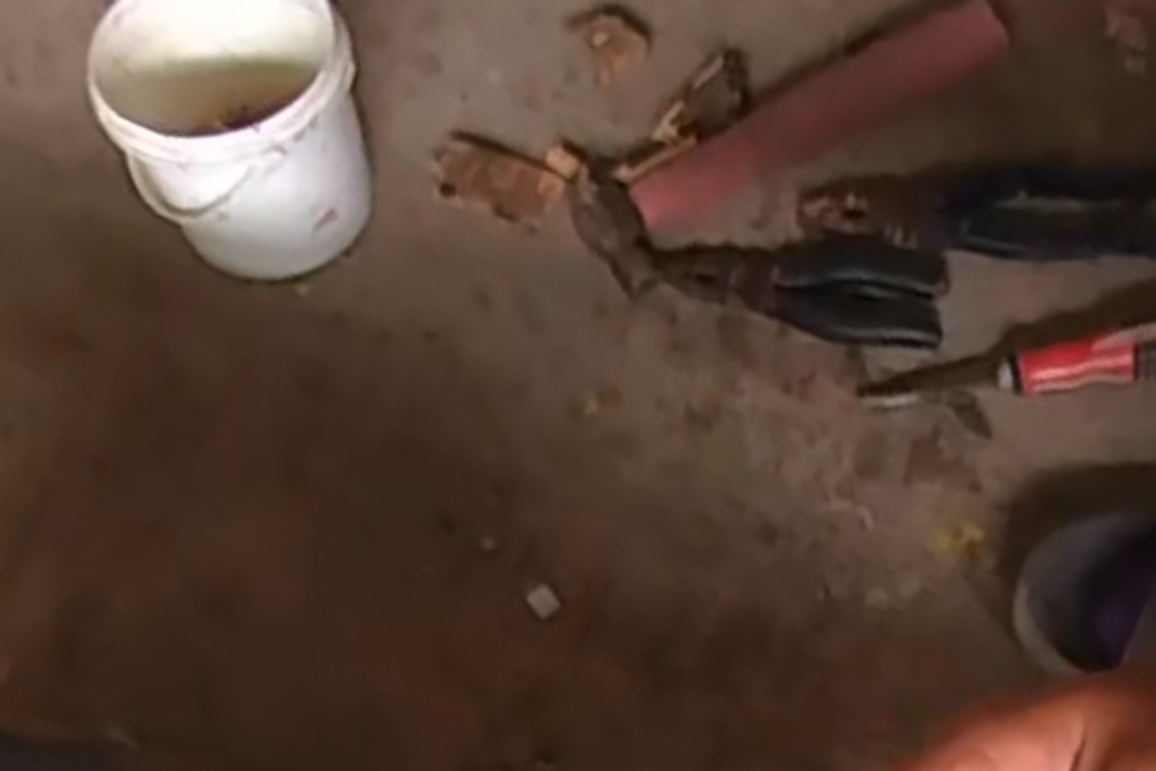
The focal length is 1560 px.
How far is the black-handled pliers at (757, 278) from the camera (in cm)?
82.1
